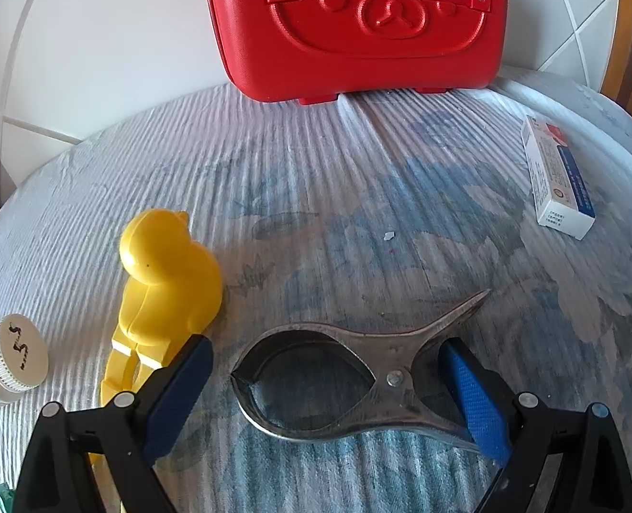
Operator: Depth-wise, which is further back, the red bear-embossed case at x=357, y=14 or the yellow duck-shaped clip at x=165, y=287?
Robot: The red bear-embossed case, it's more distant.
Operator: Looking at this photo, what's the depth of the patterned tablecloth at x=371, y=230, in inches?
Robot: Depth: 6.2 in.
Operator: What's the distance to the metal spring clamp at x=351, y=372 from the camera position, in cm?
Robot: Maybe 11.3 cm.
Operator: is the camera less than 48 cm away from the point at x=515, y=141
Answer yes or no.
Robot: yes
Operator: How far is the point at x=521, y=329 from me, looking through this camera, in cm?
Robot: Roughly 11.3 cm.
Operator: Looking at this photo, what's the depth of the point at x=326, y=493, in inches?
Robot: About 3.3 in from the camera.
